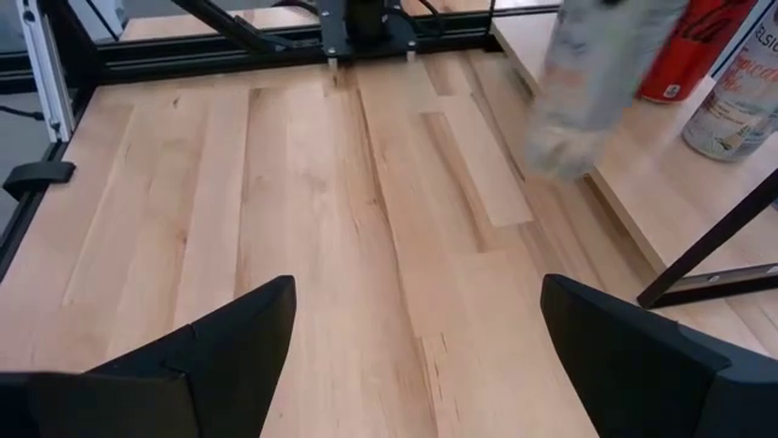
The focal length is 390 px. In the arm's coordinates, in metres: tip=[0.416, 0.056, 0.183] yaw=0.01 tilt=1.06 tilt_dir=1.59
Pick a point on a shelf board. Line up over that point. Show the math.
Shelf board: at (671, 190)
Where the gripper would land: below the picture
Gap right in the picture: about 0.230 m
Gap up in the picture: about 0.179 m
Picture right, in the arm's axes = (cos(yaw), sin(yaw)) = (cos(0.01), sin(0.01)) = (1.000, 0.010)
Picture up, in the arm's axes = (-sin(yaw), cos(yaw)) = (-0.010, 1.000)
Move = gap right * picture right + gap up * picture up = 0.230 * (1.000, 0.010) + 0.179 * (-0.010, 1.000) = (0.228, 0.181) m
New position = tip + move = (0.416, 0.056) + (0.228, 0.181) = (0.644, 0.237) m
Length of the move = sqrt(0.228^2 + 0.181^2) = 0.291 m
Already lined up (within 0.02 m)? 0.291 >= 0.02, so no
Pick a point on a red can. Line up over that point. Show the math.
Red can: at (709, 23)
Where the gripper would land: below the picture
Gap right in the picture: about 0.265 m
Gap up in the picture: about 0.289 m
Picture right, in the arm's axes = (cos(yaw), sin(yaw)) = (cos(0.01), sin(0.01)) = (1.000, 0.010)
Picture up, in the arm's axes = (-sin(yaw), cos(yaw)) = (-0.010, 1.000)
Move = gap right * picture right + gap up * picture up = 0.265 * (1.000, 0.010) + 0.289 * (-0.010, 1.000) = (0.262, 0.292) m
New position = tip + move = (0.416, 0.056) + (0.262, 0.292) = (0.678, 0.348) m
Length of the move = sqrt(0.262^2 + 0.292^2) = 0.392 m
Already lined up (within 0.02 m)? 0.392 >= 0.02, so no
